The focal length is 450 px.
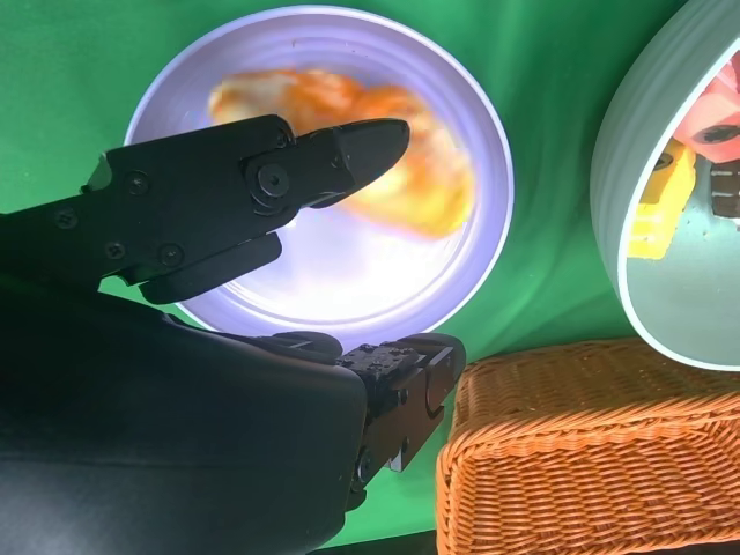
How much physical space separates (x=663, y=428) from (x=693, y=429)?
2.7cm

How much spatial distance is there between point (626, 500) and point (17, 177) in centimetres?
48.6

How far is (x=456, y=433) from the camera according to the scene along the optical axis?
27.1cm

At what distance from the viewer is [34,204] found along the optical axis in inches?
9.28

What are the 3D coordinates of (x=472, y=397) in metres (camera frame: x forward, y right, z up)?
(0.298, 0.064, -0.080)

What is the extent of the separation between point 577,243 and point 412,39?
161mm

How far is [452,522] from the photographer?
0.305 meters

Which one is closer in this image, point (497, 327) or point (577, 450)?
point (497, 327)

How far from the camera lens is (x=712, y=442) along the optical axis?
1.297 ft

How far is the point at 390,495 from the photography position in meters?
0.430

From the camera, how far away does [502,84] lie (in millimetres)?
222

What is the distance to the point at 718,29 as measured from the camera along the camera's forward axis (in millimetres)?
142

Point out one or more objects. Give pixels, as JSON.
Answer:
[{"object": "bread", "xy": [393, 174]}]

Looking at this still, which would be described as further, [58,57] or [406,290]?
[406,290]

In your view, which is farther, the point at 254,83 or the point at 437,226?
the point at 437,226

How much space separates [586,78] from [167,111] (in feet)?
0.668

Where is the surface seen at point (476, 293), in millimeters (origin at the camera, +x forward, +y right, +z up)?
(294, 66, -11)

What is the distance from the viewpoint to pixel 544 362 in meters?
0.316
